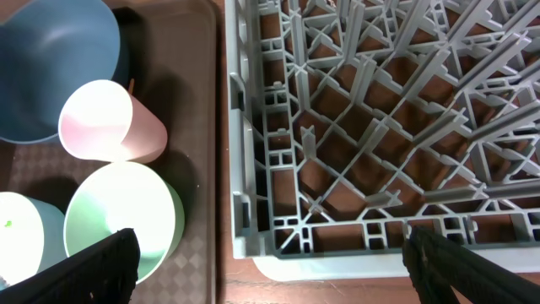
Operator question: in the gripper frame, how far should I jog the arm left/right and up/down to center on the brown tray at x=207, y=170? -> Shift 6.9 centimeters left and 7.7 centimeters down.
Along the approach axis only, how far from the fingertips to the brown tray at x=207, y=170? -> About 19.9 centimeters, forward only.
